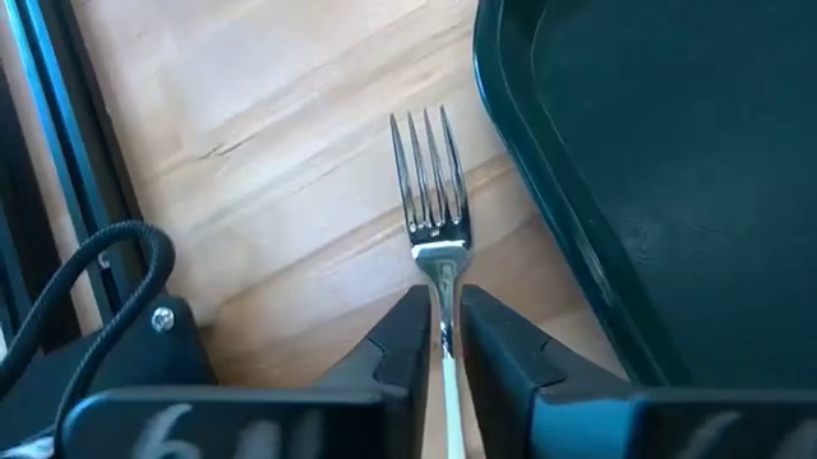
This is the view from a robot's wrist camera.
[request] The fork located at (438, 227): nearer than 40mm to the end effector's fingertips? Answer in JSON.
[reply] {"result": false}
